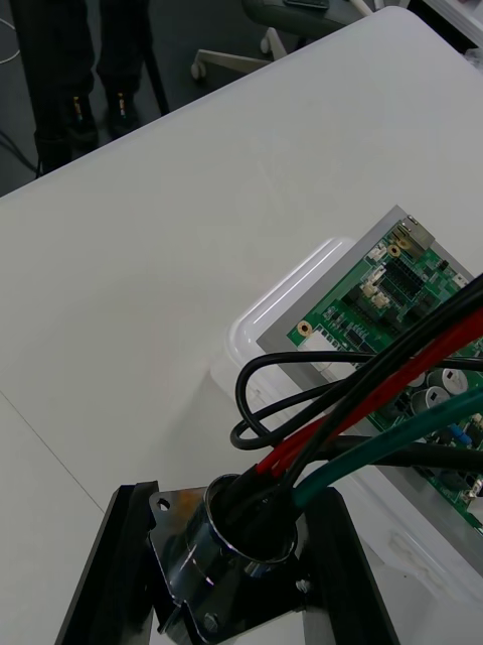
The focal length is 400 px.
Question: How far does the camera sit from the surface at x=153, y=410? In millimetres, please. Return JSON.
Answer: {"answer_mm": 334}

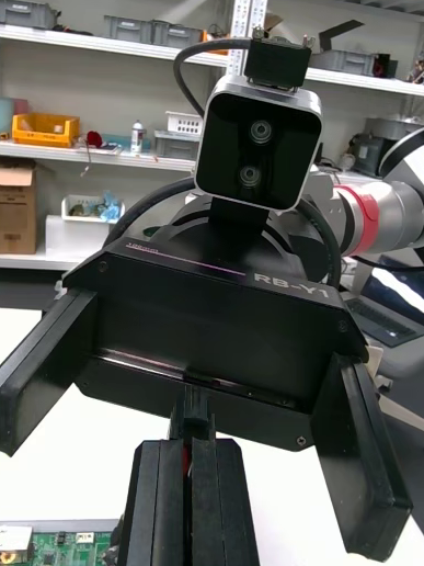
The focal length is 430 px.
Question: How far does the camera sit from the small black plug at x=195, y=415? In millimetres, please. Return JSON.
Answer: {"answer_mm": 121}

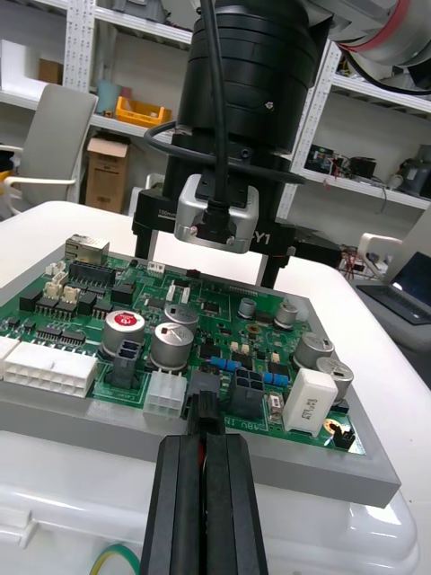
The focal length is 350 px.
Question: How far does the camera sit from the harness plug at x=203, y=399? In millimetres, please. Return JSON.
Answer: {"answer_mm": 125}

